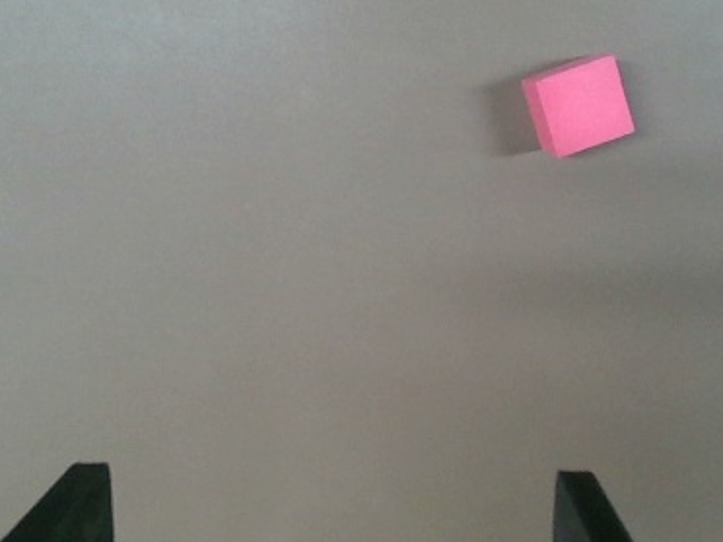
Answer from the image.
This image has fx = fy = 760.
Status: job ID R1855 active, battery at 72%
Can you tell how far the red cube @ (576, 105) is from the camera?
Answer:
about 21.2 in
Say how far the point at (329, 509) is from the red cube @ (576, 105).
Answer:
about 16.5 in
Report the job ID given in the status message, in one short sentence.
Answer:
The job ID is R1855.
What's the camera depth reading for the point at (710, 323)?
Answer:
about 25.1 in
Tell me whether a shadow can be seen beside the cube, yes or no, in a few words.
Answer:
Yes, a shadow is visible.
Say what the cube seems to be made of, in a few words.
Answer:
Possibly painted wood or foam
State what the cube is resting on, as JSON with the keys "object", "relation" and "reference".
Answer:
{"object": "cube", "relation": "on", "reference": "plain grey surface"}
How far into the scene is the point at (706, 78), counting from the camera?
Answer:
about 23.0 in
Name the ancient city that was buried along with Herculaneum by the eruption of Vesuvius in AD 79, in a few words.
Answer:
Pompeii
